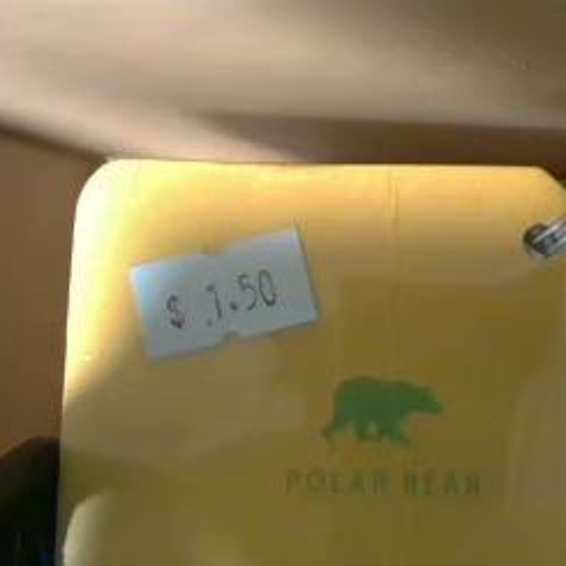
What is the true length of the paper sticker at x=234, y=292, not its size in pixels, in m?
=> 0.020
